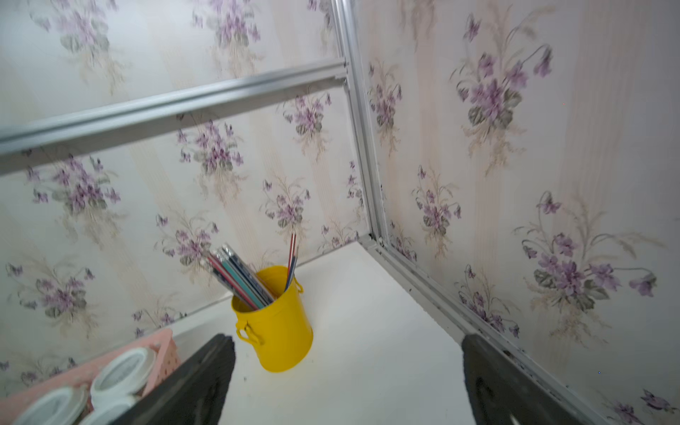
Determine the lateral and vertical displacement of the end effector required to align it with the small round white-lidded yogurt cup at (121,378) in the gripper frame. Left by 29 centimeters; down by 24 centimeters
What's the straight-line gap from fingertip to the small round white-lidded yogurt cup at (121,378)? Roughly 39 centimeters
